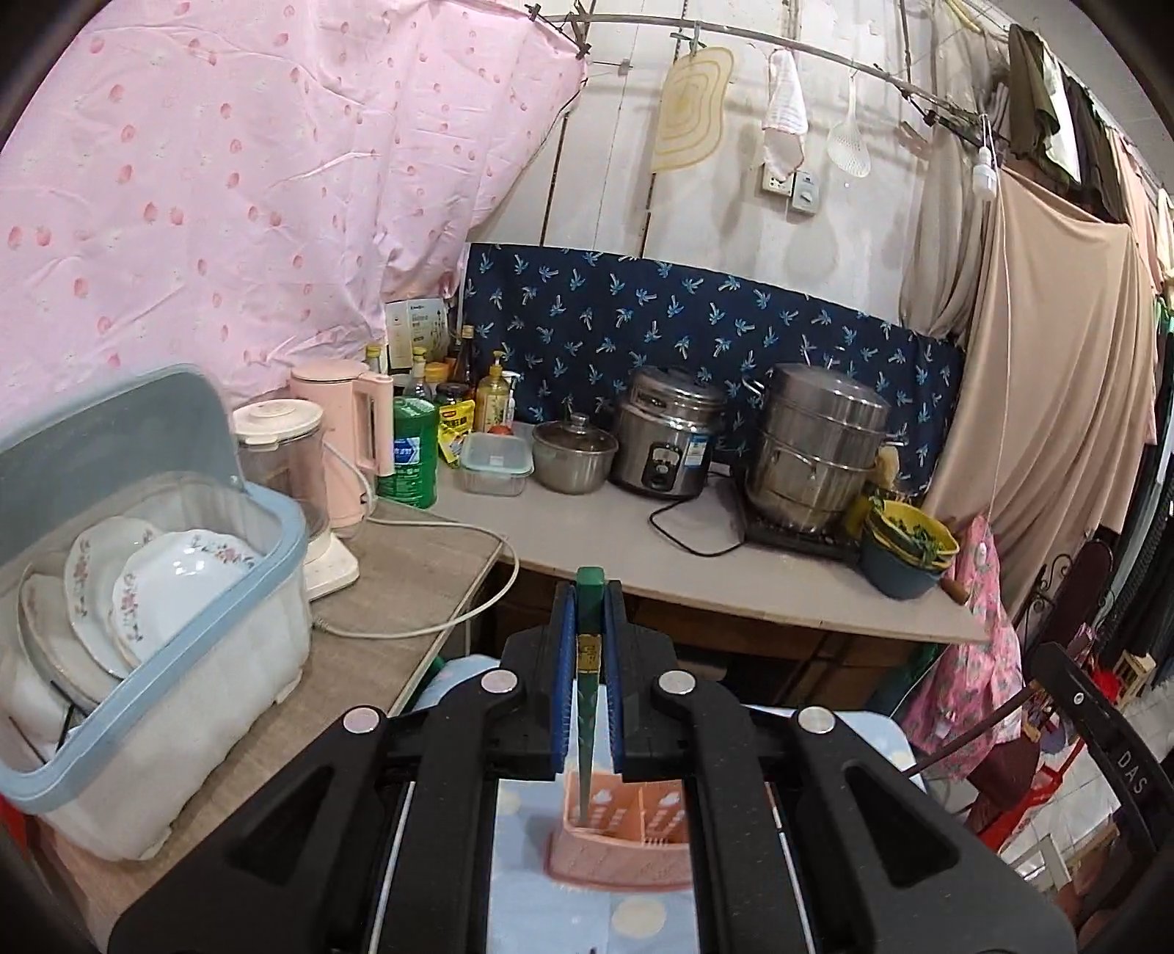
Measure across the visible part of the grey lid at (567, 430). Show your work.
Real size ≈ 17.2 cm
Endpoints: (538, 425), (616, 439)
Size in the image = √((616 − 538)² + (439 − 425)²) = 79 px
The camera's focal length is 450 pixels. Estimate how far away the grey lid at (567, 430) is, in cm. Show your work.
Distance = focal length × real size ÷ size in the image = 450 × 17.2 ÷ 79 = 98.0 cm
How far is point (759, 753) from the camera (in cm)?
6.2
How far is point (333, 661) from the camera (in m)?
0.415
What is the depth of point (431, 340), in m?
1.078
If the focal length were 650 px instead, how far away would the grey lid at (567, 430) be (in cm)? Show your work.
Distance = focal length × real size ÷ size in the image = 650 × 17.2 ÷ 79 = 141.5 cm
